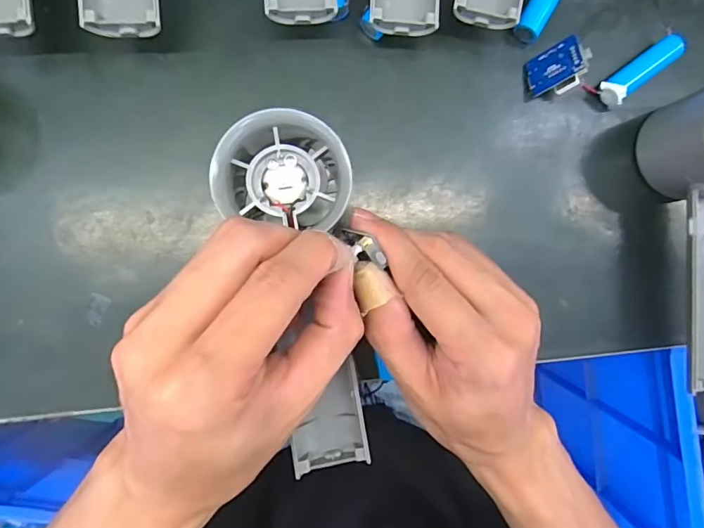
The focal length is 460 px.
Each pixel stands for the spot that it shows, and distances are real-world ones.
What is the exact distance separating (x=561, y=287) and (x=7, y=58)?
0.319m

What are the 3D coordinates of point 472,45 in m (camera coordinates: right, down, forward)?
(0.068, -0.122, 0.245)

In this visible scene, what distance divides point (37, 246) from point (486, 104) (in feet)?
0.841

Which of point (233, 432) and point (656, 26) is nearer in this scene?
point (233, 432)

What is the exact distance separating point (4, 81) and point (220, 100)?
106 millimetres

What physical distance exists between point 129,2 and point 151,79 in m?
0.037

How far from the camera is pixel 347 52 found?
0.811 feet

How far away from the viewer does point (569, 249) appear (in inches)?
10.02

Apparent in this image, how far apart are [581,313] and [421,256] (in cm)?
12.5

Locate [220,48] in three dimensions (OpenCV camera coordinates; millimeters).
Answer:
(-69, -115, 243)

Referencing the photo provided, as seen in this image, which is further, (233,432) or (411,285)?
(411,285)

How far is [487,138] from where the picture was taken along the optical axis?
0.251 m

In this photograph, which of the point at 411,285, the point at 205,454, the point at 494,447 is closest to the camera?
the point at 205,454

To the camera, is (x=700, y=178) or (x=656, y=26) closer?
(x=700, y=178)

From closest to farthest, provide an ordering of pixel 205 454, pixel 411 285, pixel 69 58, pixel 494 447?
pixel 205 454
pixel 411 285
pixel 494 447
pixel 69 58

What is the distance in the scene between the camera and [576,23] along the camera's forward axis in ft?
0.813

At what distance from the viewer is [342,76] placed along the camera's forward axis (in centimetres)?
24.8

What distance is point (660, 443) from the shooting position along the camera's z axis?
0.409 meters

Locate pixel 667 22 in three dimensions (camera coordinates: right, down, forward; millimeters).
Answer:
(185, -141, 249)

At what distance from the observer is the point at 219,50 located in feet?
0.797

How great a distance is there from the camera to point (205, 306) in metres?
0.150

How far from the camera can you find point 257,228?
0.161m

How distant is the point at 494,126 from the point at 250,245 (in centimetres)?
16.6
